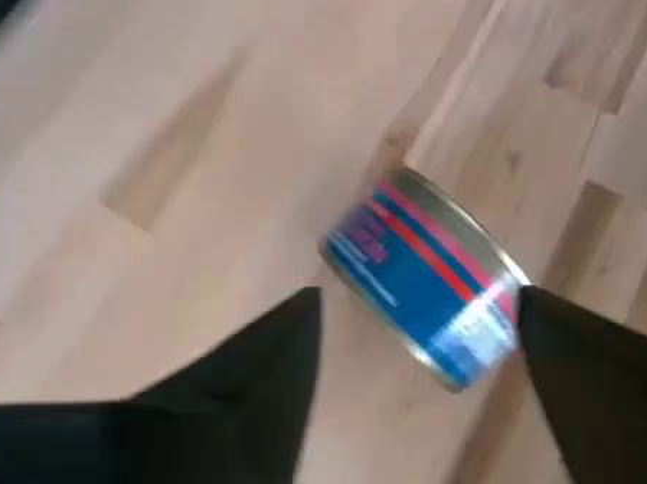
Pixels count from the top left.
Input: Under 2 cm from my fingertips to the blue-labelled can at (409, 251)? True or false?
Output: false
